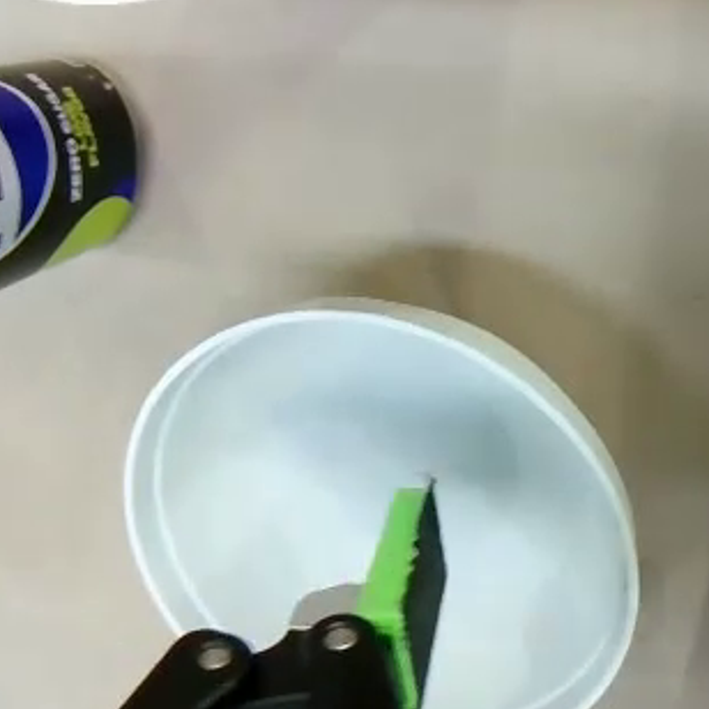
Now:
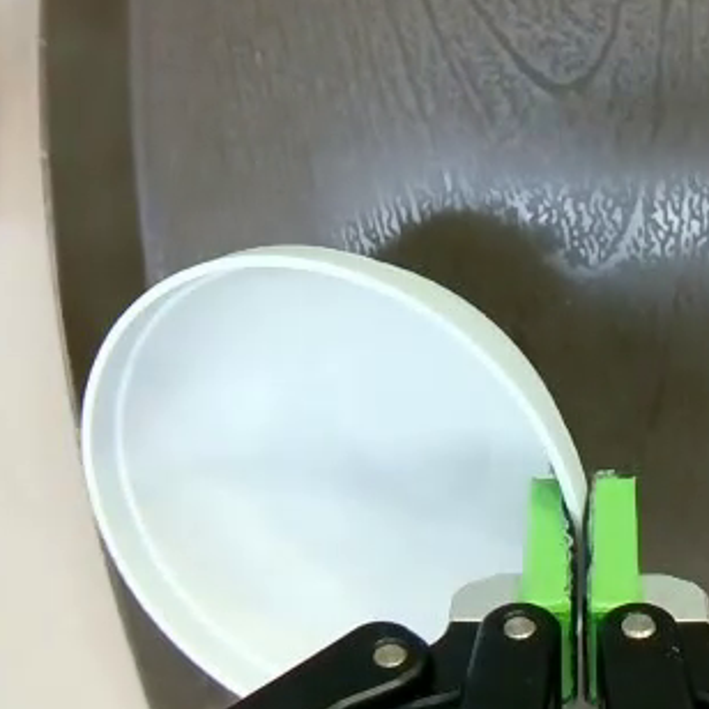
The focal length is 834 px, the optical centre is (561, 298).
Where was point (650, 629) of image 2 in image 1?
on the gripper
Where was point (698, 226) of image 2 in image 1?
out of view
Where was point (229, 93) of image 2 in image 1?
out of view
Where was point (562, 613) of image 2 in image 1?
on the gripper
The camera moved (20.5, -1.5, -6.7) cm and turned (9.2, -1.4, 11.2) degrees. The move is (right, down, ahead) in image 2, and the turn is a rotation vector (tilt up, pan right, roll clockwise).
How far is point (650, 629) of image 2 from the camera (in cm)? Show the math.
Match in image 1: it moves with the camera, so can't triangulate
Depth ≈ 10.1 cm
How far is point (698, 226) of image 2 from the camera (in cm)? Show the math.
Match in image 1: out of view, so can't triangulate
Depth ≈ 21.7 cm
